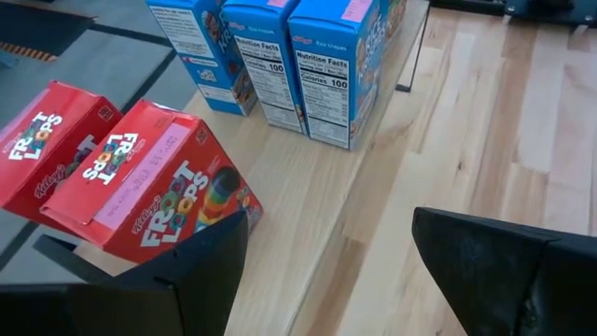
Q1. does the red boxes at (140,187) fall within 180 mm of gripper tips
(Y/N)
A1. Y

